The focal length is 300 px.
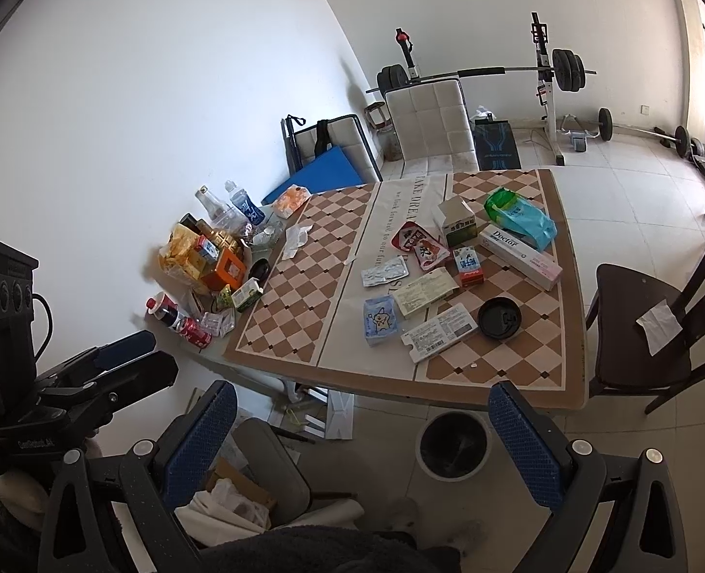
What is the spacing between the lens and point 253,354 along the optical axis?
77.1 centimetres

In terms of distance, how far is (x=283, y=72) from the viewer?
1382mm

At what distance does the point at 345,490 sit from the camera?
1091 millimetres

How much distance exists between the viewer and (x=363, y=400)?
52.45 inches

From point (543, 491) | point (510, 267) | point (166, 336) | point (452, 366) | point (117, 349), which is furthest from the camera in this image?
point (166, 336)

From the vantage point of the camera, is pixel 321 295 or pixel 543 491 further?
pixel 321 295

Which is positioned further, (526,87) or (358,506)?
(526,87)

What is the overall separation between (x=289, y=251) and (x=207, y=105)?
790 mm

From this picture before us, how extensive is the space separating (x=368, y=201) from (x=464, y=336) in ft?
1.908

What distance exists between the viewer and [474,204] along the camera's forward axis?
770mm

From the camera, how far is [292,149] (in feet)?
4.855

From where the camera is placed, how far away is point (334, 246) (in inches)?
35.28

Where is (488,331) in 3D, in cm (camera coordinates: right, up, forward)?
(26.6, -8.7, 54.2)

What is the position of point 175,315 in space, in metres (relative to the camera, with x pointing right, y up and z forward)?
(-0.560, -0.086, 0.828)

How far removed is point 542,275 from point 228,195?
1210mm

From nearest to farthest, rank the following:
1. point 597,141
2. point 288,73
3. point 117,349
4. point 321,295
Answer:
1. point 117,349
2. point 321,295
3. point 288,73
4. point 597,141

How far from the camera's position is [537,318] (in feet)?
1.689

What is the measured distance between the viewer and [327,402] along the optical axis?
4.476 ft

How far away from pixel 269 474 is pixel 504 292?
898 millimetres

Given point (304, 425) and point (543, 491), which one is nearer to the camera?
point (543, 491)

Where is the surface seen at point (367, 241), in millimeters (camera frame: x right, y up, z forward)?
(41, 129, 852)

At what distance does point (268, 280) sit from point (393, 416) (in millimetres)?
799

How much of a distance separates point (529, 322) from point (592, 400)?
80.2 cm
